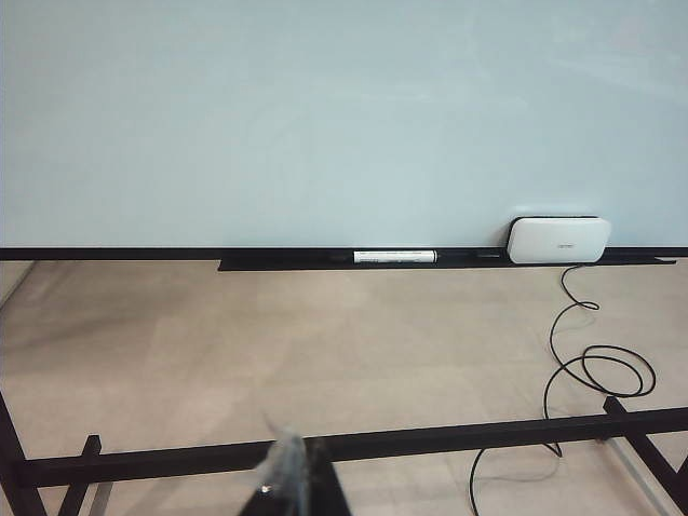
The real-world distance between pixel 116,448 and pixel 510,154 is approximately one hundred twelve centimetres.
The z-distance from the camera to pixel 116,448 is one hundred nineteen centimetres.
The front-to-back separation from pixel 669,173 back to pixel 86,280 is one hundred twenty-two centimetres.
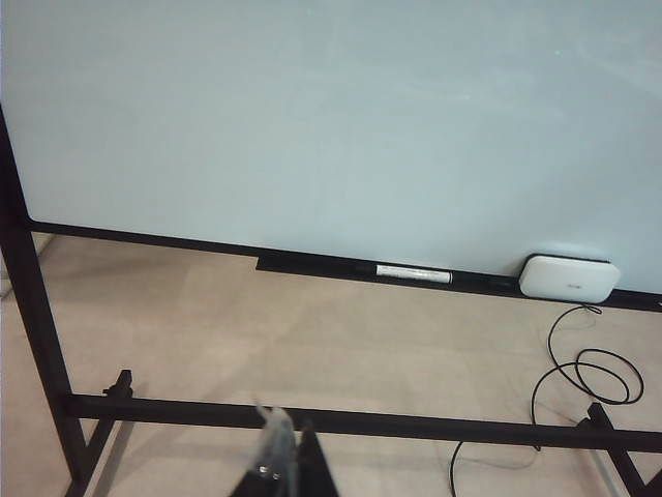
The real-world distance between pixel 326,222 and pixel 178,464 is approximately eighty centimetres.
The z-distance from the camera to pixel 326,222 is sixty-three centimetres.
